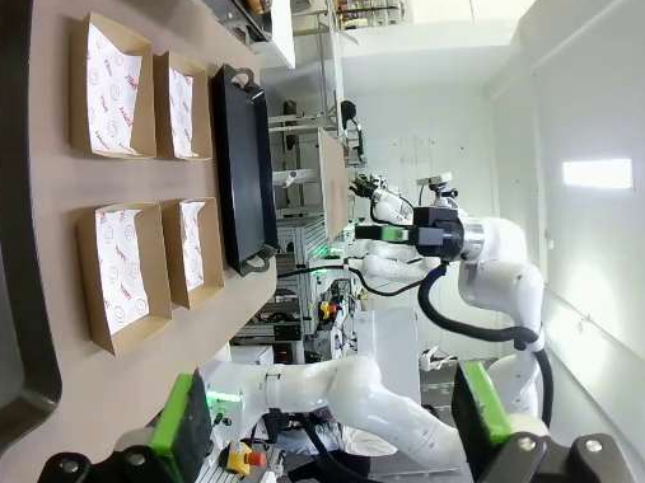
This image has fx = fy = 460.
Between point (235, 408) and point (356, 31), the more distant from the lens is point (356, 31).
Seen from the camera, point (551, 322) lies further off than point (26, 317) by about 346cm.
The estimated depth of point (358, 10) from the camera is 404cm.
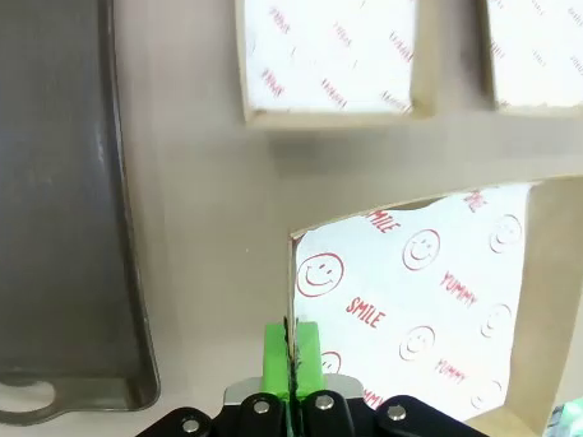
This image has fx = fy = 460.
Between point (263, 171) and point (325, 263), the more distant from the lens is point (263, 171).
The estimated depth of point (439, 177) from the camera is 34cm.
